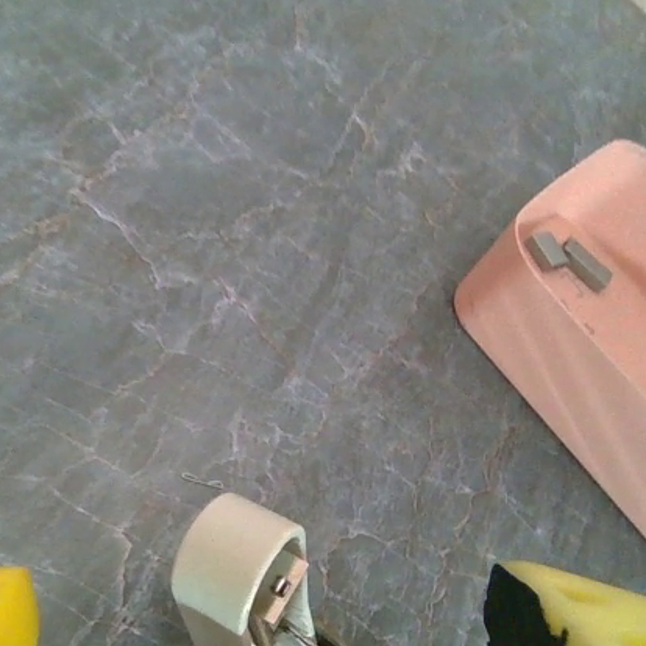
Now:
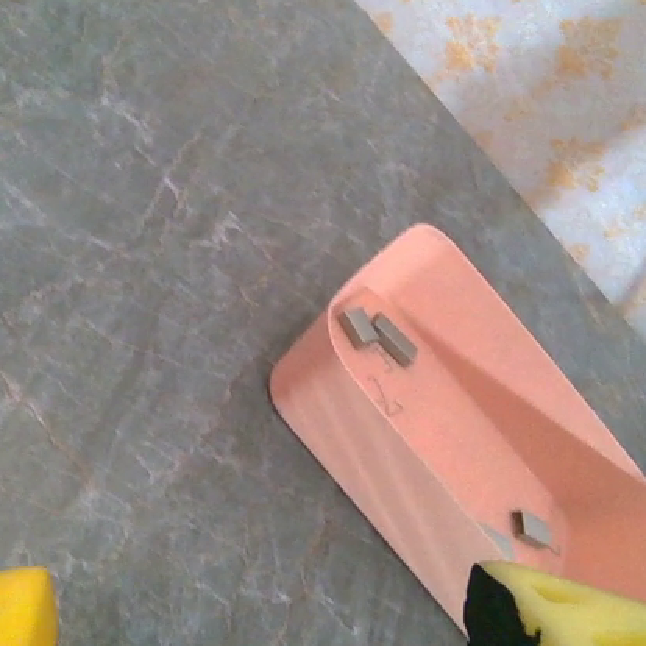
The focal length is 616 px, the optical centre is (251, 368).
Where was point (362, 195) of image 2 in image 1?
[553, 124]
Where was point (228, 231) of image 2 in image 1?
[413, 161]
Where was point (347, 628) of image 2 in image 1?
[530, 527]
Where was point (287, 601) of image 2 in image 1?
[471, 494]
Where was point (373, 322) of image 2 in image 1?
[563, 246]
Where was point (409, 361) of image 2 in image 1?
[603, 286]
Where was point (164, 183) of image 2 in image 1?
[353, 118]
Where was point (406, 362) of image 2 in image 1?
[599, 287]
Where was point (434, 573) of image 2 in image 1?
[629, 493]
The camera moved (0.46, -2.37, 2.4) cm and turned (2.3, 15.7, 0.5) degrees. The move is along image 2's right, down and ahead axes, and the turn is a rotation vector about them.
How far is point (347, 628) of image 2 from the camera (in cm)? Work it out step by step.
Same point in image 1: (530, 527)
Lens distortion: small
Without the rotation = (530, 527) rotated by (-2.3, -15.7, -0.5) degrees = (348, 538)
Parallax in y = 538 − 628 = -90 px
Pixels from centre = 538 − 368 = 170 px
Depth = (focal length × move down − pixels from centre × move ahead) / parallax = (616 × (-2.37) − 170 × 2.4) / (-90) = (-1459.92 − 408) / (-90) = -1867.92 / (-90) = 20.8 cm
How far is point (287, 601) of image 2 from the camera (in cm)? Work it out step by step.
Same point in image 1: (471, 494)
Lens distortion: small
Without the rotation = (471, 494) rotated by (-2.3, -15.7, -0.5) degrees = (296, 511)
Parallax in y = 511 − 601 = -90 px
Pixels from centre = 511 − 368 = 143 px
Depth = (focal length × move down − pixels from centre × move ahead) / parallax = (616 × (-2.37) − 143 × 2.4) / (-90) = (-1459.92 − 343.2) / (-90) = -1803.12 / (-90) = 20.0 cm
